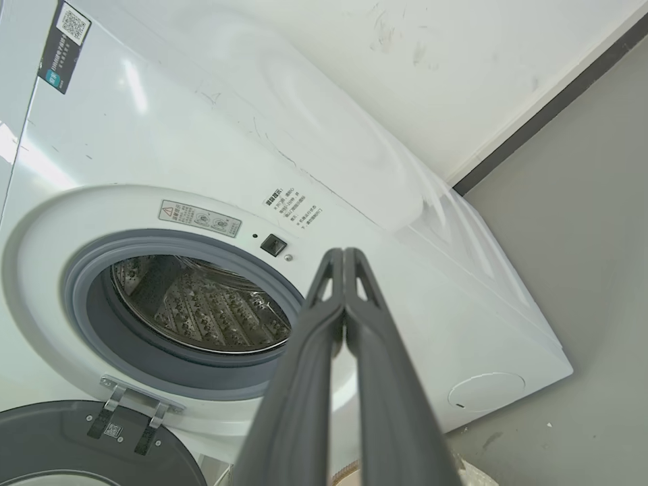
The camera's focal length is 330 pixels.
Can you tell if the spot at pixel (524,227) is more than 60 cm away from the camera? Format: JSON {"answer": true}
Where along the depth axis is the spot at pixel (532,412), counting from the camera? (in cm) Roughly is fine. Format: JSON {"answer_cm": 50}
Give me the range from the camera to the spot at pixel (74,437). (in cm) Roughly is fine. Format: JSON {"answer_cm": 49}
How far off is the spot at pixel (264,247) from the spot at pixel (74,437)? (in cm) Roughly is fine. Format: JSON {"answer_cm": 43}
Camera distance of the spot at pixel (252,57)? (in cm) Roughly is fine. Format: JSON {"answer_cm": 43}
Depth of the spot at pixel (361,98) from the viewer? (in cm) Roughly is fine. Format: JSON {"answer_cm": 84}
What is the direct line distance between the spot at pixel (524,227) and the spot at pixel (532,412)? (in cm) Roughly is fine. Format: JSON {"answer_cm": 39}
Depth of the spot at pixel (264,247) from the viewer? (in cm) Roughly is fine. Format: JSON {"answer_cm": 38}
